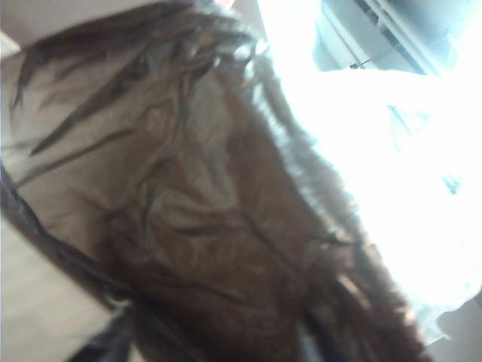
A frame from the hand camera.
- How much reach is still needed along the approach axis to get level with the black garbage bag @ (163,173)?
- About 0.036 metres
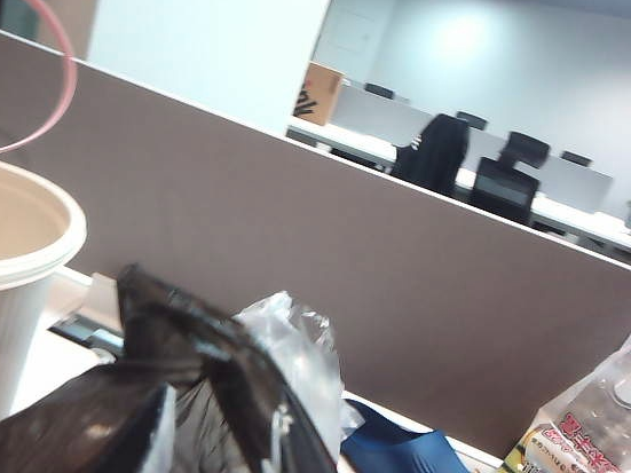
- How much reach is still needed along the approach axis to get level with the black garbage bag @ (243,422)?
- About 0.138 metres
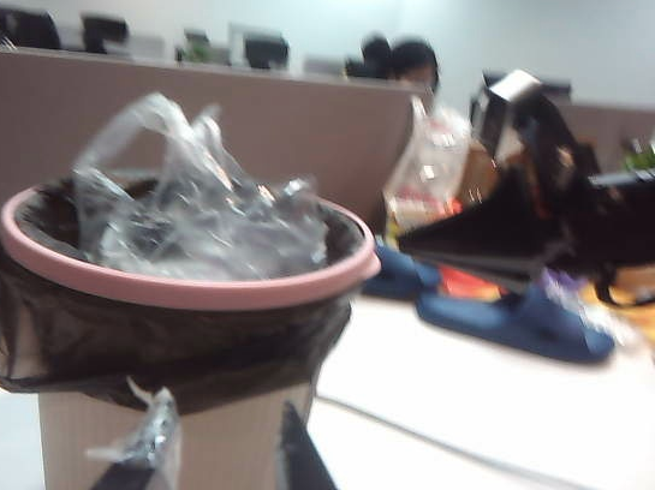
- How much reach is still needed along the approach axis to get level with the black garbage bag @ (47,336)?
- About 0.171 metres
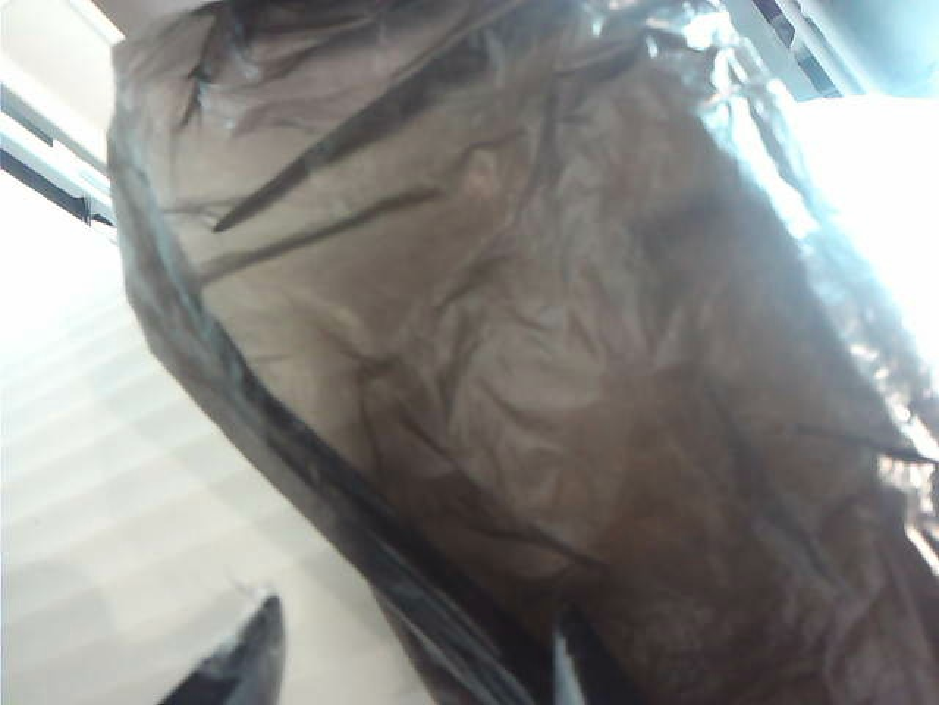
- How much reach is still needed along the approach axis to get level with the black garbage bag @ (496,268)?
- About 0.033 metres
